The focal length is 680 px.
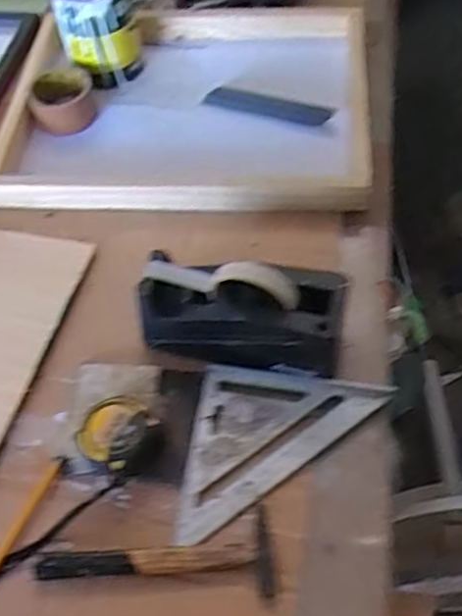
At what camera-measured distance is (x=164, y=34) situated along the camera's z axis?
101.4cm

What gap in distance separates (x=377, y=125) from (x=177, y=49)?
0.37 metres

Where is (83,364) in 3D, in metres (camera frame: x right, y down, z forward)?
(-0.153, 0.058, 0.713)

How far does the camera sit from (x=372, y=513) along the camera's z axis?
2.009 ft

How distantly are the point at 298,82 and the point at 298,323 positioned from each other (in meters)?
0.55

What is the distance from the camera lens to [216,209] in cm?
83.2

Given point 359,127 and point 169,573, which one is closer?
point 169,573

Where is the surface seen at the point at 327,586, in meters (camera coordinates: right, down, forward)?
(0.081, 0.234, 0.580)

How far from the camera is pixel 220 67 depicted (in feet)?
3.46

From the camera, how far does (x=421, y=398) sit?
122.2 centimetres

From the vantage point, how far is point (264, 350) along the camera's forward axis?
663 mm

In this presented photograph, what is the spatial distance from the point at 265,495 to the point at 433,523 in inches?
23.15

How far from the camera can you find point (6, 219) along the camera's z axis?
869 millimetres

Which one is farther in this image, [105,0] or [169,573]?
[105,0]

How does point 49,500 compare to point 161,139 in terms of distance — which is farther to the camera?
point 161,139

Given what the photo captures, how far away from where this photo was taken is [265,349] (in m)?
0.66

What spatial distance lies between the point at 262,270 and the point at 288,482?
0.20m

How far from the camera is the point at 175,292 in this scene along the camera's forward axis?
669 millimetres

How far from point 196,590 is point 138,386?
7.90 inches

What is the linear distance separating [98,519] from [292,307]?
263 mm

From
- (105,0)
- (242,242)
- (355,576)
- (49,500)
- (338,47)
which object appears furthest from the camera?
(338,47)

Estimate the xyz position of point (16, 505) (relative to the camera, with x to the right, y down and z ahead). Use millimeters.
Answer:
(-200, 183, 639)

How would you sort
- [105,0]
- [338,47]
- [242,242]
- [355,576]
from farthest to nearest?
[338,47] > [105,0] > [242,242] > [355,576]
